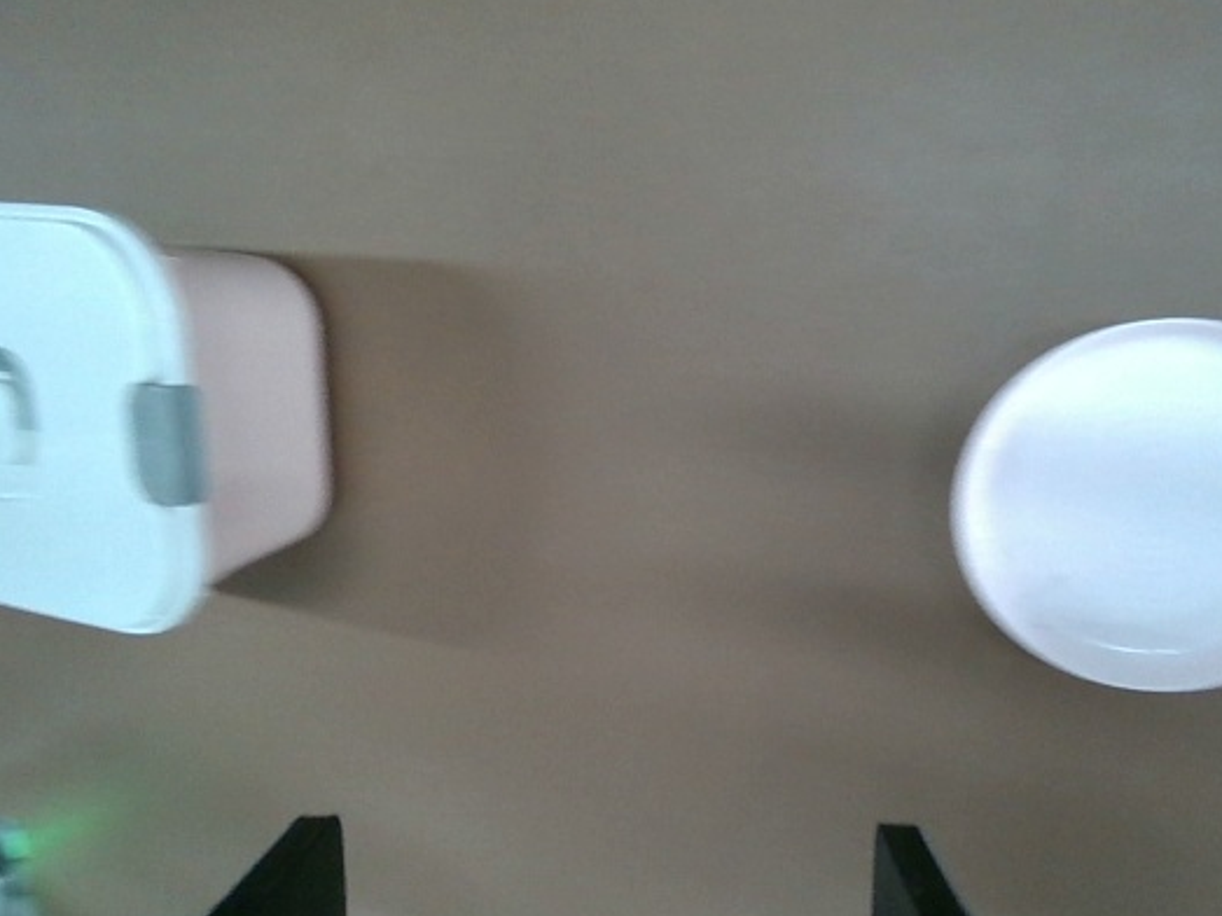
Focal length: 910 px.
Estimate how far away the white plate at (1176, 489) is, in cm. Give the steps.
True size ≈ 18.4 cm
Opposite edges: (1174, 321), (1174, 690)
Size in the image = 690 - 321 = 369 px
Depth = focal length × true size / size in the image = 910 × 18.4 / 369 = 45.4 cm
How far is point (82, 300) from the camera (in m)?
0.469
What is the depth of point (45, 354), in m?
0.488
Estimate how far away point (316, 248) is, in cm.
59.7
